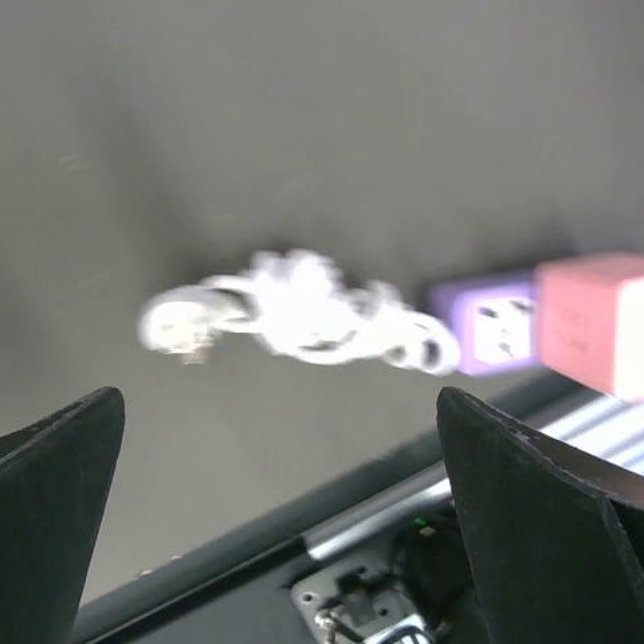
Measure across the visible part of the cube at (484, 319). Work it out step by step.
Actual size ≈ 5.8 cm
Edge pixels: (479, 276), (491, 373)
Size in the image = √((491 - 479)² + (373 - 276)²) = 98 px
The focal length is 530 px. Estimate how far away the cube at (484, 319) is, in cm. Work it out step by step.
Depth = focal length · actual size / size in the image = 530 · 5.8 / 98 = 31.4 cm
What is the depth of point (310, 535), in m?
0.363
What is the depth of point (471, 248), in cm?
32.8
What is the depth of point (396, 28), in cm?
29.1
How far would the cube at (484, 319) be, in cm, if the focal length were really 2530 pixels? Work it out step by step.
Depth = focal length · actual size / size in the image = 2530 · 5.8 / 98 = 149.7 cm
